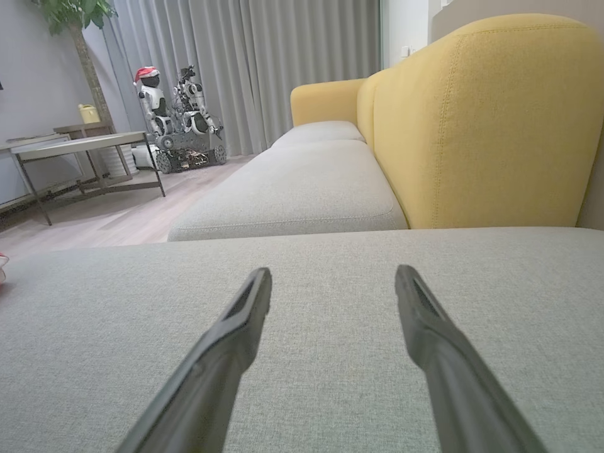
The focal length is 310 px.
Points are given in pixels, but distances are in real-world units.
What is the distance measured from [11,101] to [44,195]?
767 millimetres

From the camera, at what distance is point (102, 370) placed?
10.53 inches

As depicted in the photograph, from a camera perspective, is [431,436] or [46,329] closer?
[431,436]

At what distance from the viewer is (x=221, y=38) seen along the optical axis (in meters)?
3.565

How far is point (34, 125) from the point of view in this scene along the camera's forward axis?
2789 millimetres

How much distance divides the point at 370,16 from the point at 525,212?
3.491 metres

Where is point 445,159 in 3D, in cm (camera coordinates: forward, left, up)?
(55.5, -26.1, 12.3)

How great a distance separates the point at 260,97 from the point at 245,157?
0.704 metres

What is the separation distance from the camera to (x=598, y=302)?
25.4 centimetres

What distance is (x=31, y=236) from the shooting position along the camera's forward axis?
6.276 ft

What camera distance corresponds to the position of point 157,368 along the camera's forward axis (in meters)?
0.259

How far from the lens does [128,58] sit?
3777 millimetres

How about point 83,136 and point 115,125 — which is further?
point 115,125

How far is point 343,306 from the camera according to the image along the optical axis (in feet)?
0.969

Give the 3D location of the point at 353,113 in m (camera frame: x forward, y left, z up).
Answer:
(2.768, -0.459, 0.986)

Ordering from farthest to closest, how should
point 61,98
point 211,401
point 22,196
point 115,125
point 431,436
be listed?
point 115,125 → point 61,98 → point 22,196 → point 431,436 → point 211,401

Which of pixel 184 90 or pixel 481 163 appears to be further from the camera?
pixel 184 90

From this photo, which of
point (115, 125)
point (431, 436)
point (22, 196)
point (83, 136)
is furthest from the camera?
point (115, 125)

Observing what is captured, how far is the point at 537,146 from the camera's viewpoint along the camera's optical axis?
0.506m

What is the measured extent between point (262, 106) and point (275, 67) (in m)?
0.433

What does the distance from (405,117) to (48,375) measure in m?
0.766

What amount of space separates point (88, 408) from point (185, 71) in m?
3.721

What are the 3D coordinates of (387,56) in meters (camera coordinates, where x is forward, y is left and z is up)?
(2.981, -0.809, 1.602)
